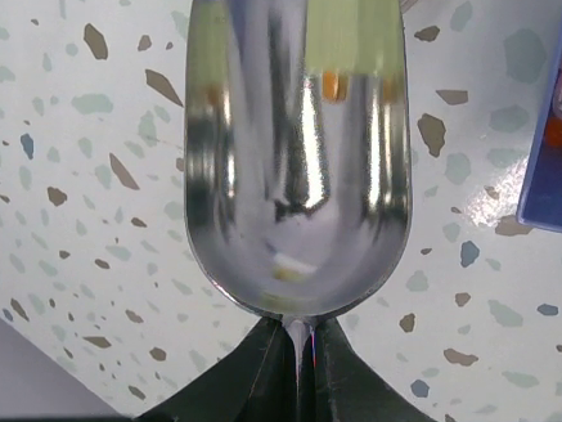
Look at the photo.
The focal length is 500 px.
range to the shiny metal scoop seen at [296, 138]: 119 mm
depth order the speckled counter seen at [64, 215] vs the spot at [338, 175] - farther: the speckled counter seen at [64, 215]
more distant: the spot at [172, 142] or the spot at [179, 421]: the spot at [172, 142]
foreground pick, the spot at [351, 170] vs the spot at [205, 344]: the spot at [351, 170]
